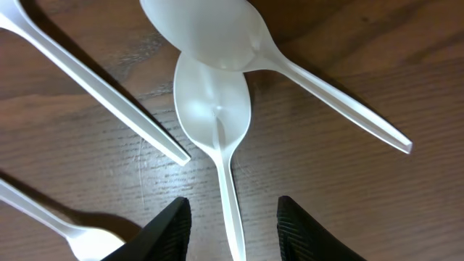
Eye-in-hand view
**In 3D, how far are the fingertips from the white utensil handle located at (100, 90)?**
roughly 9.1 centimeters

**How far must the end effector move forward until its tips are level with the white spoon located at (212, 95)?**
5.0 centimeters along the approach axis.

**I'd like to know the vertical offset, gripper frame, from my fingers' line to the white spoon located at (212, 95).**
That's 3.5 centimeters up, gripper frame.

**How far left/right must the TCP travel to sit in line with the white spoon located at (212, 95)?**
Approximately 1.0 centimeters to the left.

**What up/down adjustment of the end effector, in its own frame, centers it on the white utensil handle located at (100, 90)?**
It's 3.9 centimeters up.

